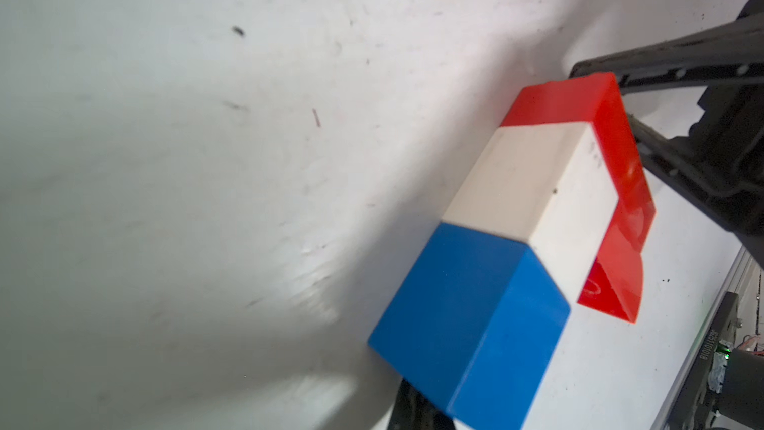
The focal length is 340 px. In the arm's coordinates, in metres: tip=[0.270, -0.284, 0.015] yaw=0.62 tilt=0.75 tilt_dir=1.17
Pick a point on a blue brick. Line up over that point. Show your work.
Blue brick: pixel (466, 333)
Going straight down, the gripper lands at: (423, 388)
Offset right in the image ≈ -0.001 m
Offset up in the image ≈ 0.023 m
Image right, in the arm's axes = (cos(yaw), sin(yaw)) = (cos(0.62), sin(0.62)) = (0.814, 0.581)
Image up, in the arm's axes = (-sin(yaw), cos(yaw)) = (-0.581, 0.814)
Move = offset right × image right + offset up × image up = -0.001 × (0.814, 0.581) + 0.023 × (-0.581, 0.814) = (-0.014, 0.018) m
Goal = tip + move = (0.270, -0.284) + (-0.014, 0.018) = (0.256, -0.266) m
Distance to move = √((-0.014)² + 0.018²) = 0.023 m
Lined up already (within 0.02 m)? 0.023 ≥ 0.02, so no
